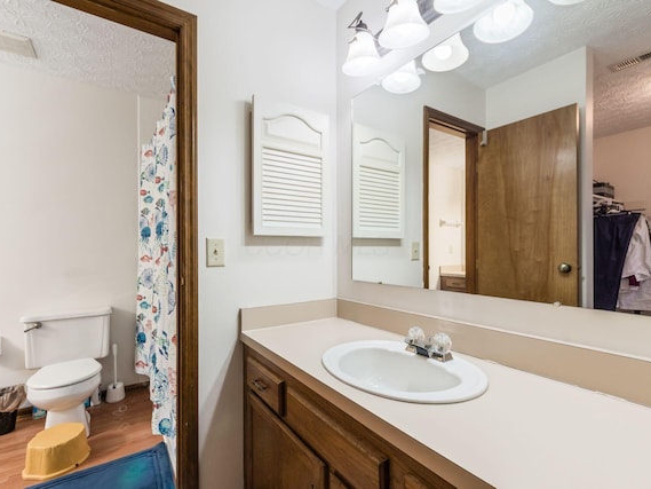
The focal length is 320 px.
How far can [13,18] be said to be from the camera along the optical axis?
5.31 feet

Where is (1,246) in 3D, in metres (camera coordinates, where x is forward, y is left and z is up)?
(2.12, 2.20, -0.02)

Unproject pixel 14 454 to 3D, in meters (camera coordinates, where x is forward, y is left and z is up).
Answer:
(1.76, 1.76, -1.18)

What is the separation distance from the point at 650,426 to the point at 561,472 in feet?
1.04

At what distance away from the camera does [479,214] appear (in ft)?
3.63

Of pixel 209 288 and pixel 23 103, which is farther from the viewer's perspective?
pixel 23 103

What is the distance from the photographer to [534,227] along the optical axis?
0.97 metres

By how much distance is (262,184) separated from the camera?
137 centimetres

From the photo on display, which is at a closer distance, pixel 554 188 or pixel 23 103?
pixel 554 188

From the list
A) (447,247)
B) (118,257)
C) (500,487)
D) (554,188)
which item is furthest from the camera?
(118,257)

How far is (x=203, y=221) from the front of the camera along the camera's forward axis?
4.17 feet

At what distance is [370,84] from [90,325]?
246 cm

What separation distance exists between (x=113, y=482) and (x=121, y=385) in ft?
3.36

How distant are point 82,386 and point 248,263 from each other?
4.74ft

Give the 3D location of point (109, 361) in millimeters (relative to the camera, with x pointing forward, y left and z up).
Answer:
(2484, 1709, -921)

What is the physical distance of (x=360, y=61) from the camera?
1367mm

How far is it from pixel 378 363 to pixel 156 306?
4.70 feet

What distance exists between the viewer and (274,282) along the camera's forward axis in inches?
57.3

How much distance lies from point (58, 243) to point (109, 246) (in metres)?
0.31

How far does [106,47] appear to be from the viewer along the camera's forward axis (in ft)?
6.22

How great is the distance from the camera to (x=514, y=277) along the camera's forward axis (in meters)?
1.01

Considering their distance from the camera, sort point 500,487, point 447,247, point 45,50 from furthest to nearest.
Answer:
point 45,50 → point 447,247 → point 500,487

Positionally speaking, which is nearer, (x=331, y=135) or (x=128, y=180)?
(x=331, y=135)
